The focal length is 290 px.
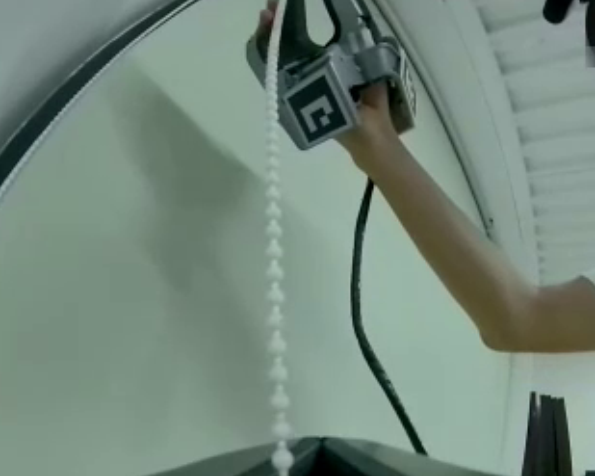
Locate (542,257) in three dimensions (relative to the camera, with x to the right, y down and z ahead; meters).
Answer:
(2.048, 0.073, 1.980)

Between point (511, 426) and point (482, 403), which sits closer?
point (482, 403)

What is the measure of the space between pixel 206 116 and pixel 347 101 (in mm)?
179

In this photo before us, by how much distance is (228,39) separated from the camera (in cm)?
38.2

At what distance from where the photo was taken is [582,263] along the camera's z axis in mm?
1822

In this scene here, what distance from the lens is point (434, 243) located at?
268mm

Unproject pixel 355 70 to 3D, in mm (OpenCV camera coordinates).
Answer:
(47, -147, 242)

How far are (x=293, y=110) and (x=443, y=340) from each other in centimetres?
78.9

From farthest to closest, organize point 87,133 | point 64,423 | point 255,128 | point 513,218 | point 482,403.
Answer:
1. point 513,218
2. point 482,403
3. point 255,128
4. point 87,133
5. point 64,423

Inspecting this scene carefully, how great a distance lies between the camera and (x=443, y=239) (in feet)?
0.865

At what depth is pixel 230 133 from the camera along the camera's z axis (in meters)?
0.350

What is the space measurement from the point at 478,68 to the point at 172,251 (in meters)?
1.316

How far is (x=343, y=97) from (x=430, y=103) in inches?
44.25

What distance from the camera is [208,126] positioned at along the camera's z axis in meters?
0.331

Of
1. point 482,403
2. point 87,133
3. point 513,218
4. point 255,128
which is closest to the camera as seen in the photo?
point 87,133

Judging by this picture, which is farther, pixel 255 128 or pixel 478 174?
pixel 478 174

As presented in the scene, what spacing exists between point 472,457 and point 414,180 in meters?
1.366

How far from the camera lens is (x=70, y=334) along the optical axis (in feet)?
0.616

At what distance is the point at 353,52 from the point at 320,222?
0.235 metres

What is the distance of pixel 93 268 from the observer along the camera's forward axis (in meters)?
0.214

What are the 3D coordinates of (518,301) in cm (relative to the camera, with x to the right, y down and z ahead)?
(22.4, 5.6, 24.1)

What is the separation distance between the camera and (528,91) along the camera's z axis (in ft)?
3.826
